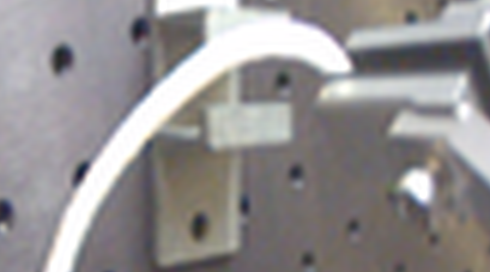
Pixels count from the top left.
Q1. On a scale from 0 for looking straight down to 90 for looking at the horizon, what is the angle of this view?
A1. ~39°

